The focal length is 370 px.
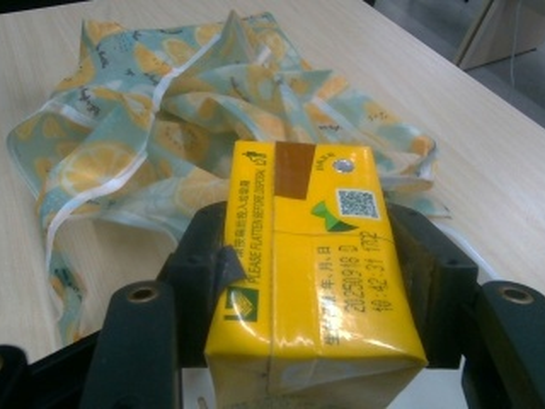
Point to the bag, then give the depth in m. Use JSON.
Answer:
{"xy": [166, 128], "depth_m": 0.304}

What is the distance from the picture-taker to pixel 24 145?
239mm

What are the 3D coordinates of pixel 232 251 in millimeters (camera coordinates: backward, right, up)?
(-83, -9, -10)

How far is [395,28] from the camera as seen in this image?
505 millimetres

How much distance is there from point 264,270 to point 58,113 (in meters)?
0.212

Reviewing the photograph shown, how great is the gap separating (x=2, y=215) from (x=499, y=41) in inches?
69.61

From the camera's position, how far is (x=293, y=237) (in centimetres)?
8.6

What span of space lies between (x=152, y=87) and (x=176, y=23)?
0.760 ft

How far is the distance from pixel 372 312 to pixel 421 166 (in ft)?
0.591

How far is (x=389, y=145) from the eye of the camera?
9.82 inches

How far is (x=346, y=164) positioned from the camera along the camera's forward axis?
104 millimetres

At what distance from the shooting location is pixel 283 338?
0.230ft

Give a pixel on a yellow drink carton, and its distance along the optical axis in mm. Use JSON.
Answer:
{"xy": [310, 273], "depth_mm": 80}

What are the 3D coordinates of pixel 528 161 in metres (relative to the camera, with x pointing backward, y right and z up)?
(-0.368, 0.255, 0.043)

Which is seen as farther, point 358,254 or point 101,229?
point 101,229

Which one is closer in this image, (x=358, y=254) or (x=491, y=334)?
(x=491, y=334)

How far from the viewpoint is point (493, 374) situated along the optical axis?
64 millimetres

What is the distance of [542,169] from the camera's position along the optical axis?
362mm

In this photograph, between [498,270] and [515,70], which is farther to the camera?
[515,70]
